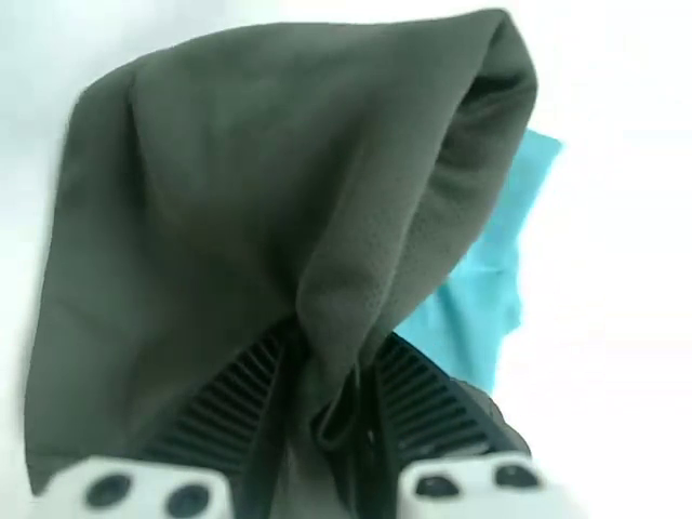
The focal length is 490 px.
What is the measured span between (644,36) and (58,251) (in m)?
0.282

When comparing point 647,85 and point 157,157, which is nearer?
point 157,157

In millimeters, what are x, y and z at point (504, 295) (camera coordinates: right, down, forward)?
(68, 16, 222)

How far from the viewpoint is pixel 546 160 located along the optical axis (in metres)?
0.213

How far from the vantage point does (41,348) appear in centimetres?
19.4

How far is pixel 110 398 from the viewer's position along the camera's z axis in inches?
7.80

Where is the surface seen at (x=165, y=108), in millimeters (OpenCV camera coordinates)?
(-66, -52, 170)

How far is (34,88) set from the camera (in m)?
0.189

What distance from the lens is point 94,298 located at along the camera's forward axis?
19.2 centimetres

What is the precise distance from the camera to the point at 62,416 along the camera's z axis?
0.196 metres

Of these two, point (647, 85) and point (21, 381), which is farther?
point (647, 85)

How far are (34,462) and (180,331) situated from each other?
8.3cm

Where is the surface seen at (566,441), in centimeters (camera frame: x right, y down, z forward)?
(11.2, 9.6, 26.0)

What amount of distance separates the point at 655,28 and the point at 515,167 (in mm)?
111

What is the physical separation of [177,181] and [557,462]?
23.4cm

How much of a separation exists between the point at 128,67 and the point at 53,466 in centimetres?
16.2

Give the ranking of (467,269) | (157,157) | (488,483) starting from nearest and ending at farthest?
(488,483), (157,157), (467,269)

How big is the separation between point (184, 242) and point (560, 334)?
0.188 metres

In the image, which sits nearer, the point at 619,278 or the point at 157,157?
the point at 157,157

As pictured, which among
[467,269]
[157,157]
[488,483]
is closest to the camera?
[488,483]

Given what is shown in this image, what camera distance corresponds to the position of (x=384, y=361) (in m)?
0.112

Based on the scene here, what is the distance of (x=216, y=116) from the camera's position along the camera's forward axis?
0.167m

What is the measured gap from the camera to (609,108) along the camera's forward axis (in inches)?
9.45
